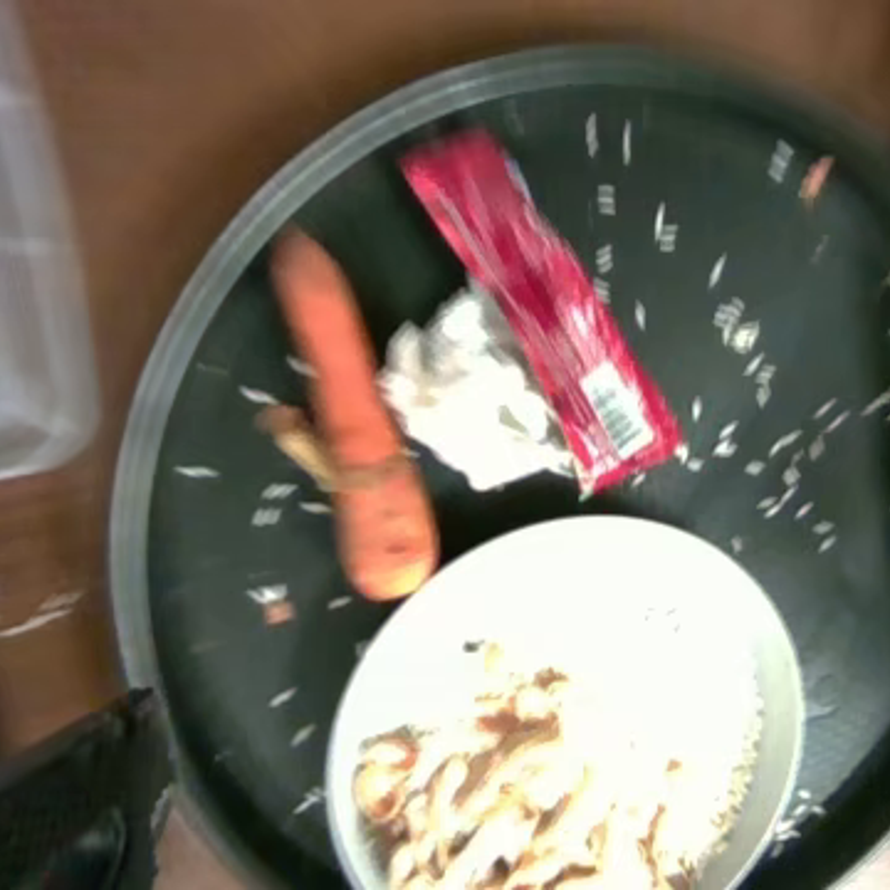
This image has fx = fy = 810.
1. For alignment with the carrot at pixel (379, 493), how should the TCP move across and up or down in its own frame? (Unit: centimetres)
6.1cm to the left, then 5.9cm down
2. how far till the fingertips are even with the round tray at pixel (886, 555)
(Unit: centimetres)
~22.6cm
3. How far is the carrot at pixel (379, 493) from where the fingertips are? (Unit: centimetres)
~18.2cm
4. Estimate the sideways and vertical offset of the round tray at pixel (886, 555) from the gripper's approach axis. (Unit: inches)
5.6in to the right, then 5.0in down
